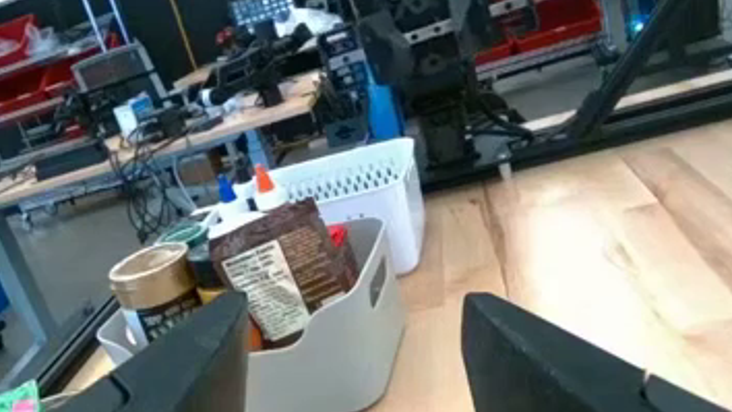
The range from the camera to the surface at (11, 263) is 107.9 inches.
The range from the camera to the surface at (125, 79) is 142.2 inches.
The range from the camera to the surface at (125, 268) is 18.0 inches.
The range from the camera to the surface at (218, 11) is 187.6 inches.
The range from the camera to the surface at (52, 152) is 89.7 inches.
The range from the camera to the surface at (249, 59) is 88.4 inches.
